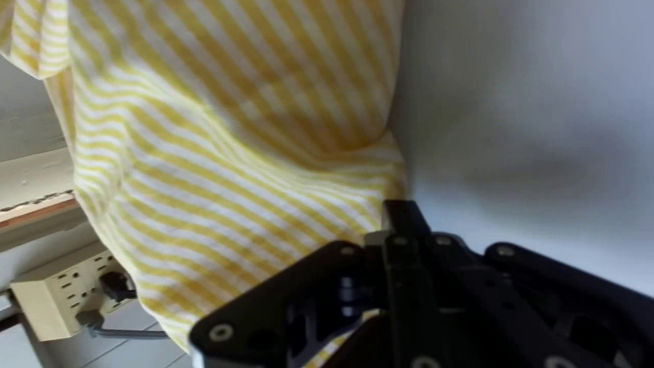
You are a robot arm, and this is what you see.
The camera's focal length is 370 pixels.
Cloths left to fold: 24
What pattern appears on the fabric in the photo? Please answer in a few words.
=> Yellow and white stripes
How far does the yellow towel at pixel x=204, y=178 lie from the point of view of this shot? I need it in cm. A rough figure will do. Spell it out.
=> Fifteen centimetres
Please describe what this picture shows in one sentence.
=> A black gripper is positioned at a yellow and white striped cloth beside a plain pale surface, with a power outlet strip and a plugged-in black cord at the lower left.
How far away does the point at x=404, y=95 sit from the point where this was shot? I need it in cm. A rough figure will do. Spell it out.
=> Seventeen centimetres
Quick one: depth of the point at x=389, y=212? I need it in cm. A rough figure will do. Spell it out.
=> Fifteen centimetres
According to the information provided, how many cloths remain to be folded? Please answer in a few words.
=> 24 cloths
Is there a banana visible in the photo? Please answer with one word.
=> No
